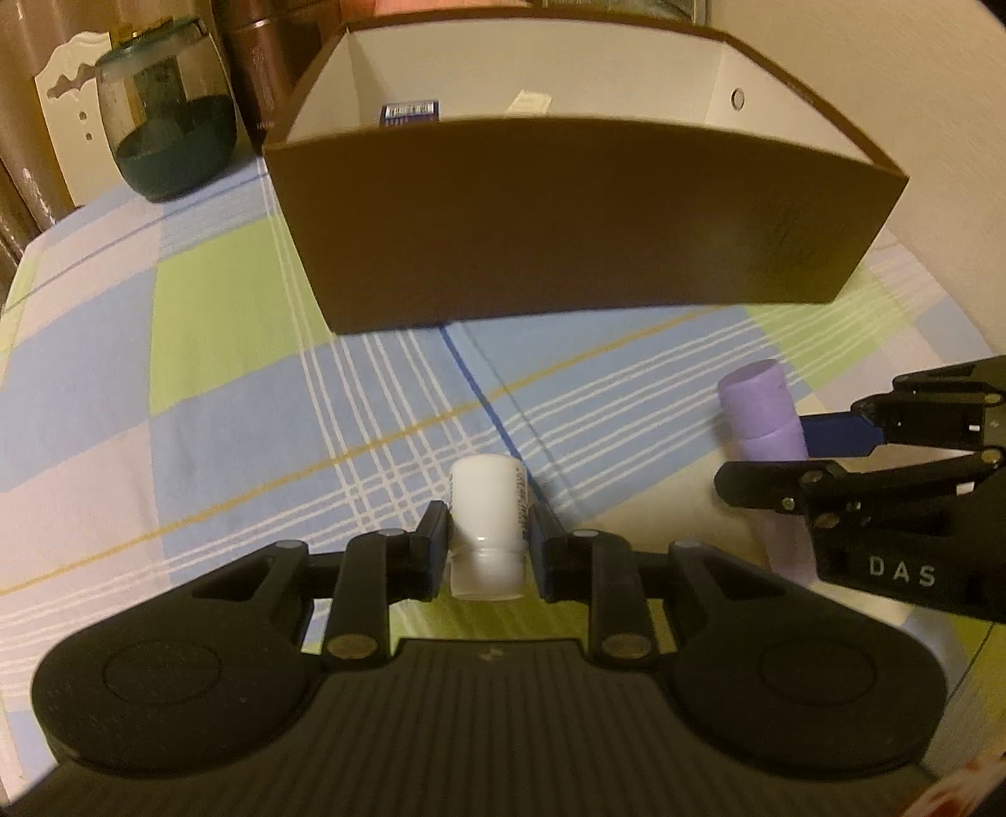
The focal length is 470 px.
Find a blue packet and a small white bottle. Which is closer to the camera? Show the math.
Blue packet: at (410, 111), depth ≈ 26.2 cm
Small white bottle: at (485, 509), depth ≈ 14.4 cm
Comparison: 14.4 < 26.2
Closer to the camera: small white bottle
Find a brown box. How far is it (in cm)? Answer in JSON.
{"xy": [566, 239], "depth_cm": 20.8}
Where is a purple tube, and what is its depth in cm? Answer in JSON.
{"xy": [761, 409], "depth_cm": 15.3}
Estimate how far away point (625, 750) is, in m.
0.04
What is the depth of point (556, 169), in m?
0.17
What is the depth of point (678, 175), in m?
0.18
